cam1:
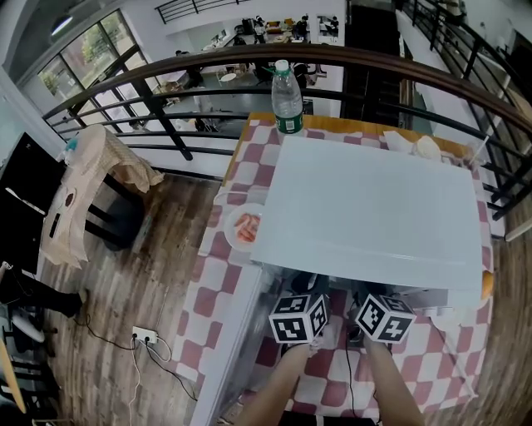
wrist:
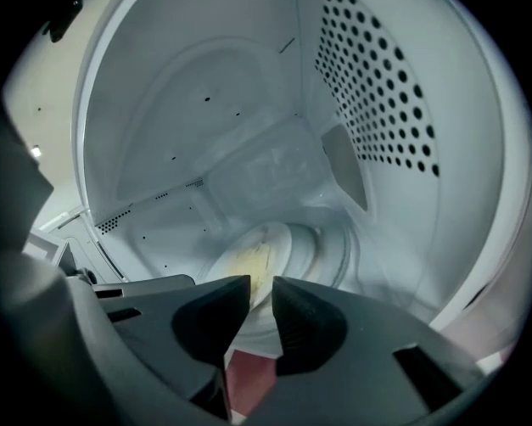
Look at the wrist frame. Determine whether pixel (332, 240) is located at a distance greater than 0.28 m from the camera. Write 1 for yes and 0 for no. 0
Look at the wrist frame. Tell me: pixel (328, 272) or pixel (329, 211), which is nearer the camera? pixel (328, 272)
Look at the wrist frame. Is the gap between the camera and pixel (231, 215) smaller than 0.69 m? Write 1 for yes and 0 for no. 1
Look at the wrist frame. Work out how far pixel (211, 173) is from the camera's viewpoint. 0.293 m
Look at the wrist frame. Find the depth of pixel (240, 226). 0.329 m
